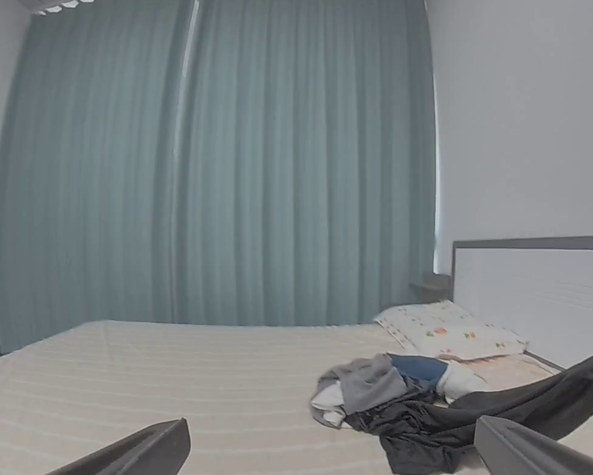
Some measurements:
**Question:** Let me know the depth of the point at x=138, y=343.
(a) 9 feet (b) 4 feet
**Answer:** b

**Question:** What is the depth value of the point at x=154, y=317?
(a) 2 feet (b) 6 feet (c) 4 feet
**Answer:** b

**Question:** Where along the depth axis is the point at x=366, y=246, counting from the camera?
(a) 2 feet (b) 3 feet (c) 4 feet (d) 6 feet
**Answer:** d

**Question:** Depth estimate for the point at x=409, y=142, please.
(a) 6 feet (b) 10 feet
**Answer:** a

**Question:** I'd like the distance from the camera to the point at x=152, y=34.
(a) 4 feet (b) 7 feet
**Answer:** b

